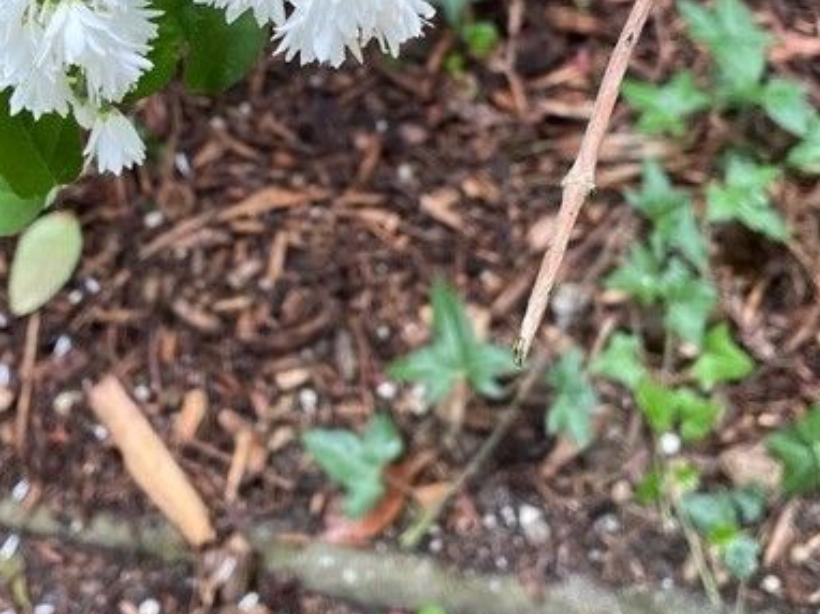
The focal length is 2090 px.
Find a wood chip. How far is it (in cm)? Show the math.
Position in the image: (151, 462)
Opposite edges: (97, 385), (207, 542)
Size in pixels = √((207 − 97)² + (542 − 385)²) = 192 px
Real size ≈ 7.8 cm
Depth = focal length × real size ÷ size in pixels = 2090 × 7.8 ÷ 192 = 84.9 cm
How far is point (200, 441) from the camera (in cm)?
85.7
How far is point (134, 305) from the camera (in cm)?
88.2
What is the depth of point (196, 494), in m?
0.842
